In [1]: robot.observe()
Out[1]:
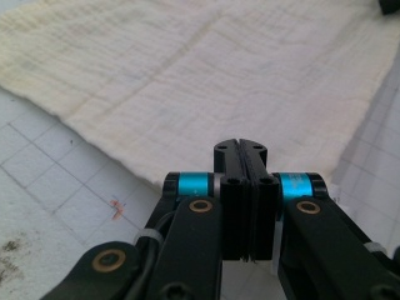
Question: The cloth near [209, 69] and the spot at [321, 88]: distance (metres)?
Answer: ~0.080 metres.

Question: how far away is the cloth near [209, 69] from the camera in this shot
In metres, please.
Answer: ~0.196 metres.

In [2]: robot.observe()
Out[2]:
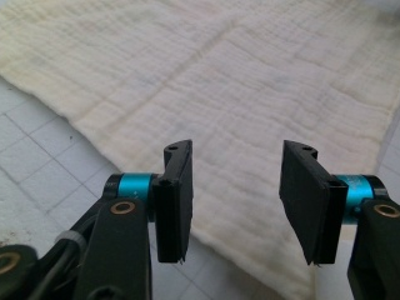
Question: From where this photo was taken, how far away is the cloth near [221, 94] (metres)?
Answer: ~0.182 metres.

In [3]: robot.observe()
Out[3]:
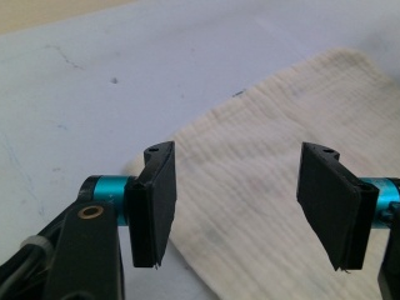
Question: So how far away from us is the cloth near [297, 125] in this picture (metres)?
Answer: ~0.238 metres.

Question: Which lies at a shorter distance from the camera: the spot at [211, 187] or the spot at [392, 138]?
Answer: The spot at [211, 187].

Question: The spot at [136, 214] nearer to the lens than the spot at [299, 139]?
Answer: Yes.

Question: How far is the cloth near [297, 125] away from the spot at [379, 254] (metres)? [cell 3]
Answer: ~0.116 metres.

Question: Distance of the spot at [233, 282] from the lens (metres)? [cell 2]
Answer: ~0.111 metres.

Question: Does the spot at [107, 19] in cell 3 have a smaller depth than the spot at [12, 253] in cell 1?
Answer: No.

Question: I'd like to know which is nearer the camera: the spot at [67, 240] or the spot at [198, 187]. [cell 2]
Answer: The spot at [67, 240].

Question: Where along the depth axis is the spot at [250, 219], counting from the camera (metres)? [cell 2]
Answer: ~0.129 metres.

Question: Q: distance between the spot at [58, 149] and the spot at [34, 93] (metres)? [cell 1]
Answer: ~0.055 metres.

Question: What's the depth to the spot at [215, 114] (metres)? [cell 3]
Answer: ~0.230 metres.

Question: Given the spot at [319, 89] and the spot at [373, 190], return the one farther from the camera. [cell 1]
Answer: The spot at [319, 89].

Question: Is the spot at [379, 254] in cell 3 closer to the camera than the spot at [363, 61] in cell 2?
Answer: Yes.

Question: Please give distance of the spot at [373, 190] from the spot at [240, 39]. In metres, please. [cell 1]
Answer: ~0.150 metres.

